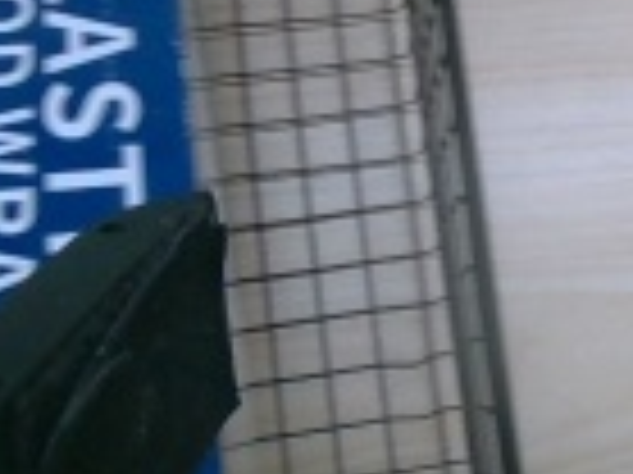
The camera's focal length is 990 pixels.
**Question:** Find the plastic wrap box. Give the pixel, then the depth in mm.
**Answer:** (x=38, y=70), 169 mm

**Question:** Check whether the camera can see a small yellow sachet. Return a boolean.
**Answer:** false

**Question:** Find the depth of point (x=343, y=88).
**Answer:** 263 mm

